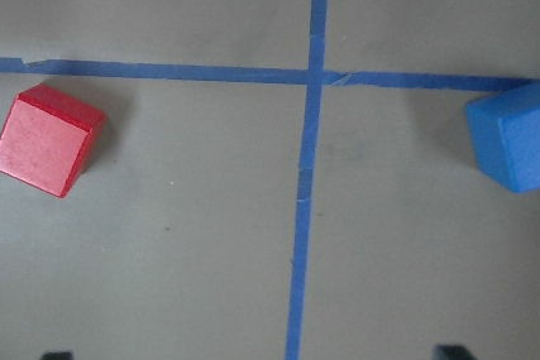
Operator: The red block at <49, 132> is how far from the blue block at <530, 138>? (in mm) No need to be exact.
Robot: Approx. 279 millimetres
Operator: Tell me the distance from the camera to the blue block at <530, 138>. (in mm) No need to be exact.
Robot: Approx. 340 millimetres
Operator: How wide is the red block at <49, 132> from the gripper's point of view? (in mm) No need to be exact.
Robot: Approx. 51 millimetres
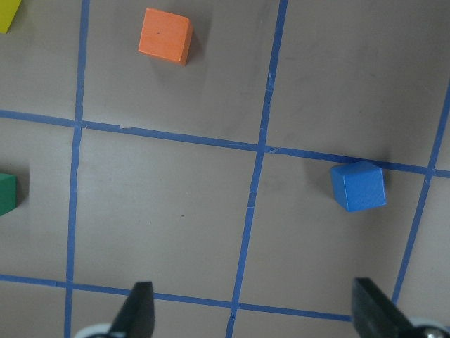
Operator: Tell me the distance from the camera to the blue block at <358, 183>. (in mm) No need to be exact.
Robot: Approx. 402 millimetres
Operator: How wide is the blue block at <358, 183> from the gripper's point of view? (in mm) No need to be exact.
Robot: Approx. 62 millimetres
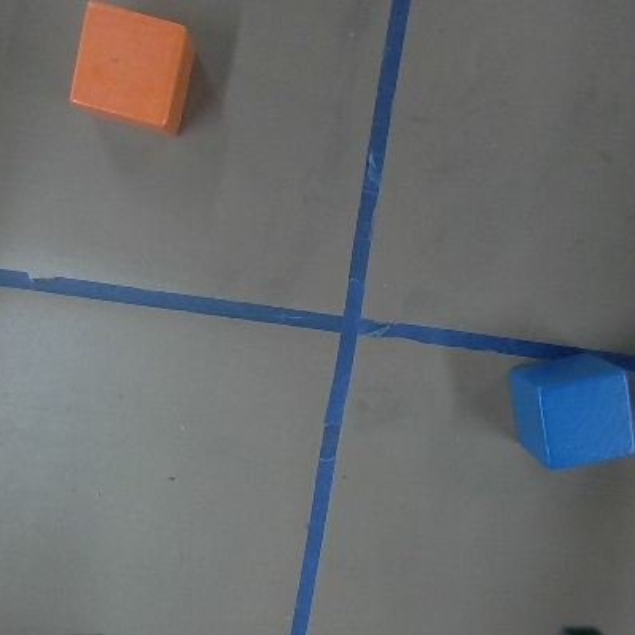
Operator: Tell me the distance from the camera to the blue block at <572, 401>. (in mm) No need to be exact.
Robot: Approx. 399 millimetres
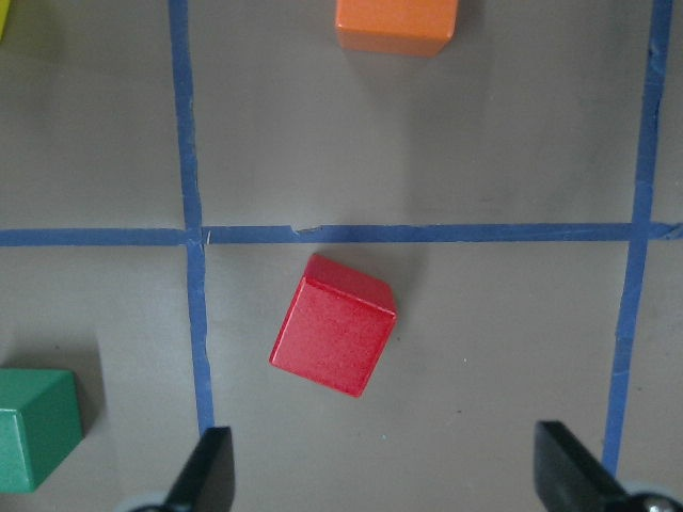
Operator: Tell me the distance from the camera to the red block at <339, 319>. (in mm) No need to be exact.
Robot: Approx. 235 millimetres
